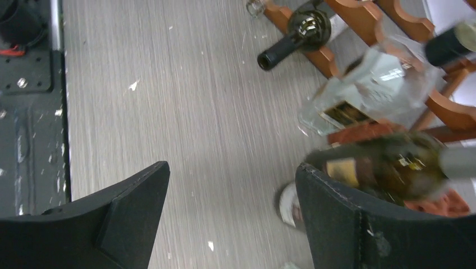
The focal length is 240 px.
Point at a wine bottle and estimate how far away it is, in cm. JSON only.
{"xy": [384, 85], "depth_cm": 24.9}
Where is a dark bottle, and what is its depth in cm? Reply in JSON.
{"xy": [308, 36], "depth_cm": 37.2}
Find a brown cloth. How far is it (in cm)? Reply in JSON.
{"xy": [442, 207], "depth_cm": 37.7}
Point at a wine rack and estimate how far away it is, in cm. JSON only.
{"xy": [361, 14], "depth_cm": 31.2}
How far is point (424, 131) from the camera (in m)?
0.385
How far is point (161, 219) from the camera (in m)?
0.366
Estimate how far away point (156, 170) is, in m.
0.128
